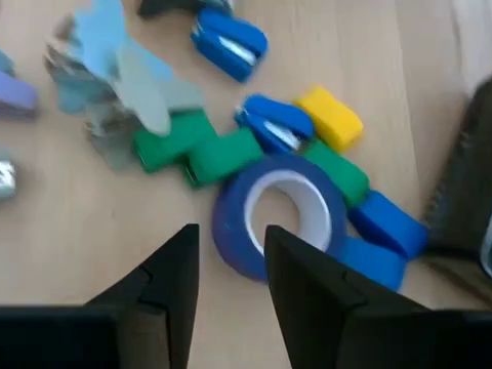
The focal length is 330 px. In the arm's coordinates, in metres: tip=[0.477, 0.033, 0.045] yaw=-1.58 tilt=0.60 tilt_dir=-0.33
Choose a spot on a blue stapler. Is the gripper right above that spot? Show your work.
Blue stapler: at (230, 41)
Spot straight below the gripper: (201, 245)
Error right in the image ≈ 0.011 m
Error up in the image ≈ 0.103 m
Image right, in the arm's axes = (cos(yaw), sin(yaw)) = (cos(-1.58), sin(-1.58)) = (-0.009, -1.000)
Image up, in the arm's axes = (-sin(yaw), cos(yaw)) = (1.000, -0.009)
Move = error right × image right + error up × image up = 0.011 × (-0.009, -1.000) + 0.103 × (1.000, -0.009) = (0.103, -0.012) m
Target = tip + move = (0.477, 0.033) + (0.103, -0.012) = (0.580, 0.021) m
Distance to move = √(0.103² + (-0.012)²) = 0.104 m
Lined up (within 0.02 m)? 0.104 ≥ 0.02, so no
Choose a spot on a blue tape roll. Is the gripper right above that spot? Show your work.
Blue tape roll: at (284, 172)
Spot straight below the gripper: (201, 245)
Error right in the image ≈ 0.034 m
Error up in the image ≈ 0.032 m
Image right, in the arm's axes = (cos(yaw), sin(yaw)) = (cos(-1.58), sin(-1.58)) = (-0.009, -1.000)
Image up, in the arm's axes = (-sin(yaw), cos(yaw)) = (1.000, -0.009)
Move = error right × image right + error up × image up = 0.034 × (-0.009, -1.000) + 0.032 × (1.000, -0.009) = (0.032, -0.034) m
Target = tip + move = (0.477, 0.033) + (0.032, -0.034) = (0.509, -0.001) m
Distance to move = √(0.032² + (-0.034)²) = 0.047 m
Lined up (within 0.02 m)? 0.047 ≥ 0.02, so no
